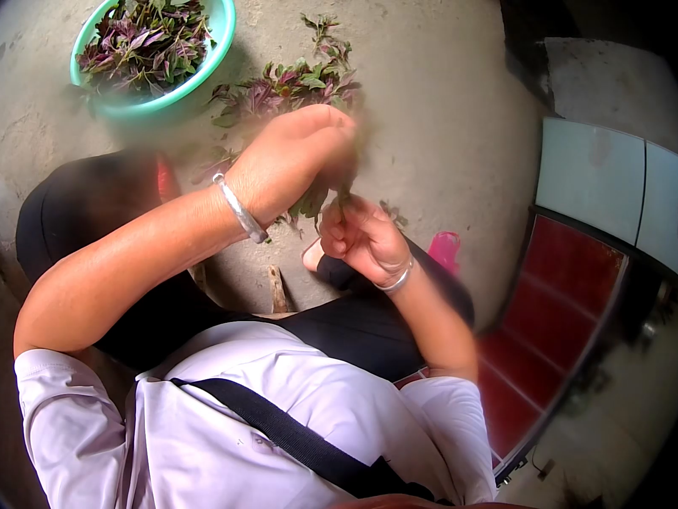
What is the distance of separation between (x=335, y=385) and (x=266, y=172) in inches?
7.16

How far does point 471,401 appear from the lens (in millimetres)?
254

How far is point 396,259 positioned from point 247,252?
462mm

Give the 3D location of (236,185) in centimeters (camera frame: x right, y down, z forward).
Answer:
(-6.1, -4.2, 14.5)

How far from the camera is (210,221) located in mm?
144

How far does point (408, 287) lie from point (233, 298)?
0.527m

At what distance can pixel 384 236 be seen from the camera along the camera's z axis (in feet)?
0.866

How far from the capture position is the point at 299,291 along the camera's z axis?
0.751 metres

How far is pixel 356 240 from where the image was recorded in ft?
1.012

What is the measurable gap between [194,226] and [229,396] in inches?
5.26

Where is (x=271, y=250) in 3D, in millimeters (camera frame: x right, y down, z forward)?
(-176, -11, 664)

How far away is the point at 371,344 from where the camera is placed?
0.425 m

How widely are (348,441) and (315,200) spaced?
19.1 centimetres

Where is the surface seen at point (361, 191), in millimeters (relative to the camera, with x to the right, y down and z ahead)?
(65, -180, 731)

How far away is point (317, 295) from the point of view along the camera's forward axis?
77.8cm

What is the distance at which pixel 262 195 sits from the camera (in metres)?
0.150

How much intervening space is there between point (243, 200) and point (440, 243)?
0.865 m

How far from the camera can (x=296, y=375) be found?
8.59 inches
